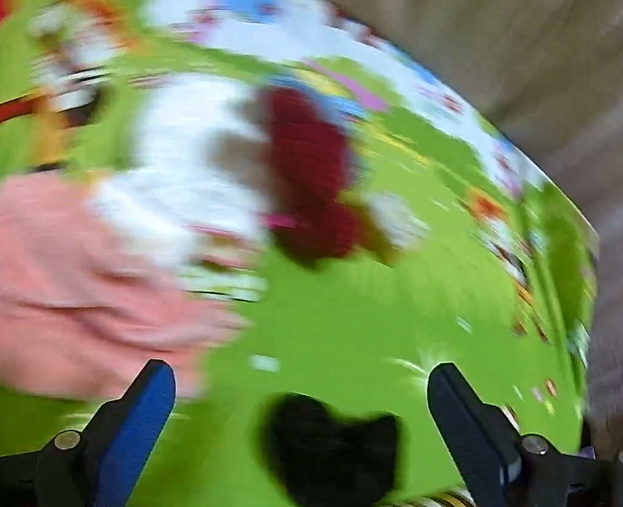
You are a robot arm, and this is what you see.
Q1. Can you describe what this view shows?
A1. Several soft, fabric-like items lie on a bright green surface printed with colourful cartoon figures. There is a pink cloth on the left, white and dark red items near the top, and a small black item near the bottom between two dark gripper fingers. The picture is somewhat blurry, and a plain greyish-brown area shows in the top right.

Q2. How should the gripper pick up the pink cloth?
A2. Pinch a raised fold of the cloth gently and lift it slowly so it doesn't drag other items along.

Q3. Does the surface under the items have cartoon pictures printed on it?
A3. Yes, it does.

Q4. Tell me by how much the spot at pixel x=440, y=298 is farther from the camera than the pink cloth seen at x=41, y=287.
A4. 0.229 metres

